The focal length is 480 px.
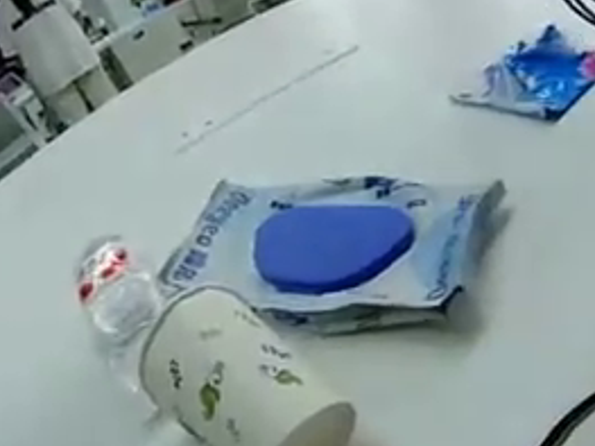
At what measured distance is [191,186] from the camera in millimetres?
473

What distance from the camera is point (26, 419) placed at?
29.4cm

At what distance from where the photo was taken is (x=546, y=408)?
173 millimetres

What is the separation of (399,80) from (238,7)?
128.97 inches

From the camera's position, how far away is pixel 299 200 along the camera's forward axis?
35.3 centimetres

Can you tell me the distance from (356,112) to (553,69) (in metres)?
0.196

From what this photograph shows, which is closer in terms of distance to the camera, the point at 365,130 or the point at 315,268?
the point at 315,268

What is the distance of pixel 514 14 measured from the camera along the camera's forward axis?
555 millimetres

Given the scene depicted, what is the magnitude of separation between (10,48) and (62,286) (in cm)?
253.7

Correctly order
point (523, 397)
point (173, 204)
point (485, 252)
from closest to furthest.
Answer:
point (523, 397)
point (485, 252)
point (173, 204)

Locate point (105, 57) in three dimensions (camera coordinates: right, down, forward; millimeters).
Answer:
(-1251, -1120, 2850)

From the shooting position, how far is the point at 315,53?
0.676 m

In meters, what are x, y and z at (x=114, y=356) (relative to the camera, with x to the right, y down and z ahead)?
(-0.122, 0.086, 0.292)

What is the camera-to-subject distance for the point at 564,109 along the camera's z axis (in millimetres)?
338

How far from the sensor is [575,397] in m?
0.171

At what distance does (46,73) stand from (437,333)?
2757 millimetres

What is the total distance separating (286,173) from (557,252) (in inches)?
9.53

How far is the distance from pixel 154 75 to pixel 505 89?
0.880 metres

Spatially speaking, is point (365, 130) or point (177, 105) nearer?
point (365, 130)

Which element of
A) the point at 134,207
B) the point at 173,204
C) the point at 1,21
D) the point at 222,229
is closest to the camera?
the point at 222,229

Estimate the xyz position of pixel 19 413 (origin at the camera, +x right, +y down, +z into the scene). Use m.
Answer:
(-0.216, 0.139, 0.301)

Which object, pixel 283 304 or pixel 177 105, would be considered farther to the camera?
pixel 177 105

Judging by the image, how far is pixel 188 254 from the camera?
33.7 centimetres
